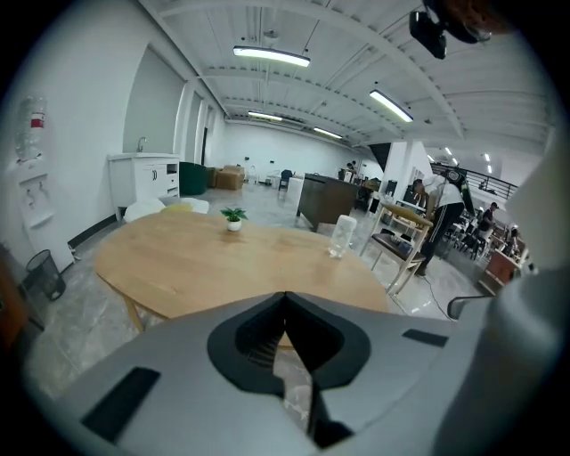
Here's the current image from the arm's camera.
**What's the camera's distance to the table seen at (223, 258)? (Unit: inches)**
Estimated at 14.0 inches.

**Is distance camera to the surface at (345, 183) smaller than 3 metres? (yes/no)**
Yes.

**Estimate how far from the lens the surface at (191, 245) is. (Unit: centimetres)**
Looks like 37.5 centimetres.

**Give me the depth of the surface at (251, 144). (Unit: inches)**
Approximately 178.3 inches.

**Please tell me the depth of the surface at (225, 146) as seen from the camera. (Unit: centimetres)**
The surface at (225, 146) sits about 447.4 centimetres away.

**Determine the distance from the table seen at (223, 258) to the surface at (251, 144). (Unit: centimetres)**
~536.9 centimetres

